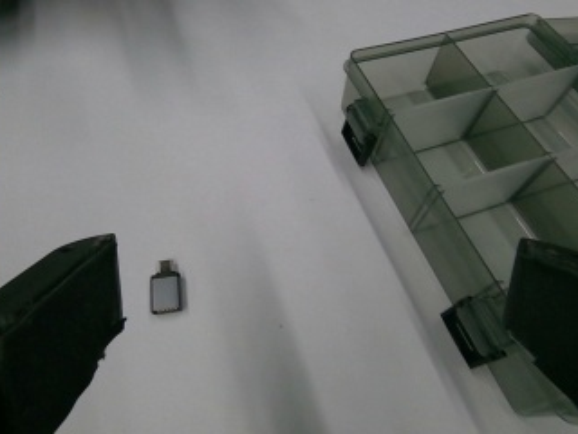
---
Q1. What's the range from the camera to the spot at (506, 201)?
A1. 22.5 cm

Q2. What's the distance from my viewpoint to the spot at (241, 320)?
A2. 18.9 cm

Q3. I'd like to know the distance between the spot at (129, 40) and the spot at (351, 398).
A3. 28.1 cm

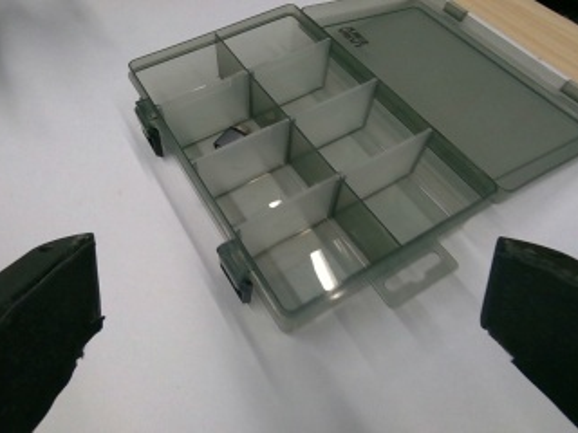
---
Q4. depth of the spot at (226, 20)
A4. 34.5 cm

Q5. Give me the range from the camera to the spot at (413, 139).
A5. 22.2 cm

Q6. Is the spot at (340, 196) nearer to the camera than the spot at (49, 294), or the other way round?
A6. the spot at (49, 294)

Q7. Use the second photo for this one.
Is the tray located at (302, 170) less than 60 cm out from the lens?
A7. yes

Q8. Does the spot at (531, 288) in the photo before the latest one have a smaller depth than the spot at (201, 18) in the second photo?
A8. yes

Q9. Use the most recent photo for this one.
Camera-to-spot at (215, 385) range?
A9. 19.1 cm

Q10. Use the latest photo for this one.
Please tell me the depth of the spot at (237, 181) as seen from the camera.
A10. 24.4 cm

